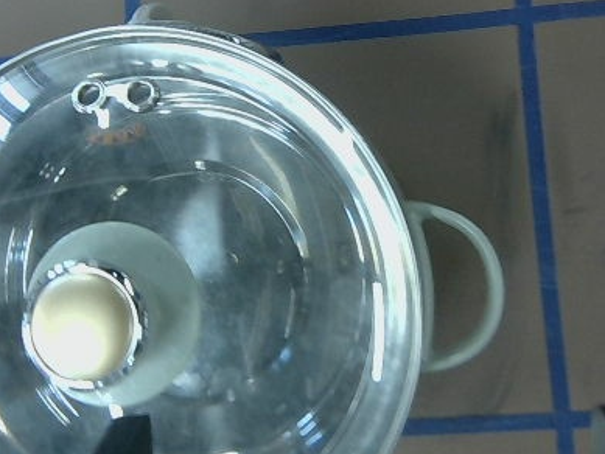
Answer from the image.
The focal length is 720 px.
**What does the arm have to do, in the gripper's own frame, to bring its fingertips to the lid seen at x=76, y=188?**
13.7cm to the left, 2.2cm up, 22.3cm forward

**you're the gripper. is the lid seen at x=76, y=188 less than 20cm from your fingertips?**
No

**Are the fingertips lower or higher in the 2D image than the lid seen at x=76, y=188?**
Lower

